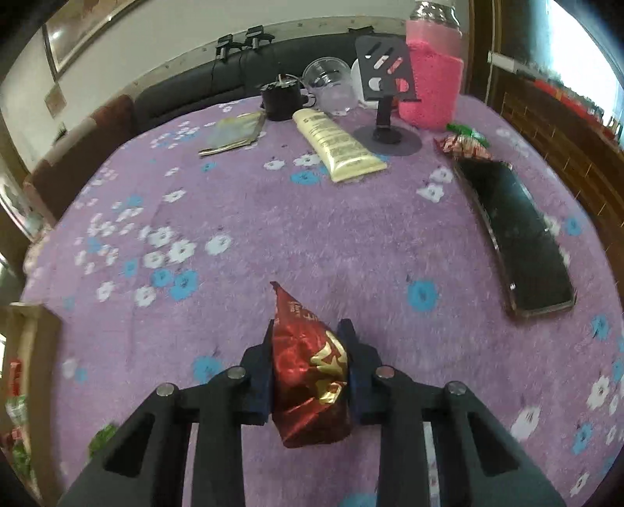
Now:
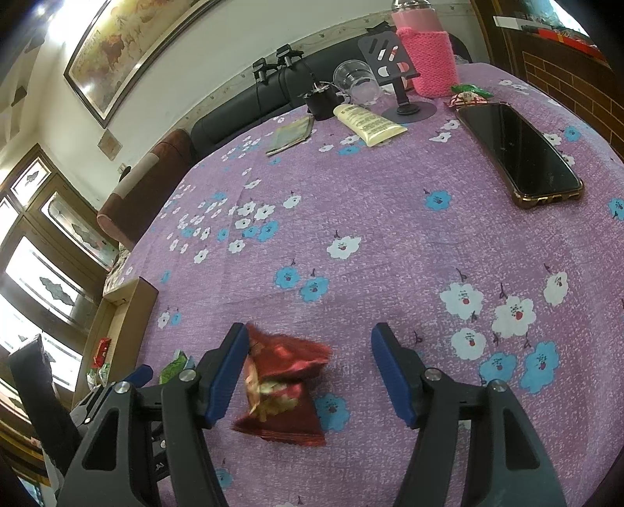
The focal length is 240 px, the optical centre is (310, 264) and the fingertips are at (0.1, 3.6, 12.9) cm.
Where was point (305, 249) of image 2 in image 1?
[233, 335]
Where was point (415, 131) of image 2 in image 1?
[396, 172]
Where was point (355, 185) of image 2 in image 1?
[312, 247]
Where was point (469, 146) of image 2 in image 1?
[465, 216]
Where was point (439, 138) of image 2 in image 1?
[428, 193]
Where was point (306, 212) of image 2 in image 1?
[236, 271]
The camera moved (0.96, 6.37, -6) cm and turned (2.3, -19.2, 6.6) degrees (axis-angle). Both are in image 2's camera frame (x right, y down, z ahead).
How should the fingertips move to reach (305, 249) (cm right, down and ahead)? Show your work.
Same point in image 1: (233, 335)
Lens distortion: small
Without the rotation = (233, 335) rotated by (-2.3, 19.2, -6.6) degrees = (324, 346)
Disparity in y = 346 - 249 = 97 px
Pixels from centre = 346 - 264 = 82 px
Depth = (focal length * move down - pixels from centre * move ahead) / disparity = (240 * 6.37 - 82 * (-6)) / 97 = (1528.8 - (-492)) / 97 = 2020.8 / 97 = 20.8 cm
Right of the camera = (x - centre x) * depth / focal length = (305 - 310) * 20.8 / 240 = -0.4 cm
Down from the camera = (y - centre y) * depth / focal length = (249 - 264) * 20.8 / 240 = -1.3 cm
Offset = (right, down, depth) - fingertips = (-0.4, -1.3, 20.8) - (0.1, 3.6, 12.9) = (-0.5, -4.9, 7.9) cm
If I closed now, would that point be between the fingertips? no
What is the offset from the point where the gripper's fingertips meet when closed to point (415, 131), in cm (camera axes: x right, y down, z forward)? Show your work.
Same point in image 1: (396, 172)
Lens distortion: too large to triangulate
Depth ≈ 22.5 cm
Right of the camera ≈ 11.9 cm
Down from the camera ≈ -15.1 cm
Offset = (right, down, depth) - fingertips = (11.9, -15.1, 22.5) - (0.1, 3.6, 12.9) = (11.8, -18.7, 9.6) cm
If I closed now, would that point be between the fingertips? no
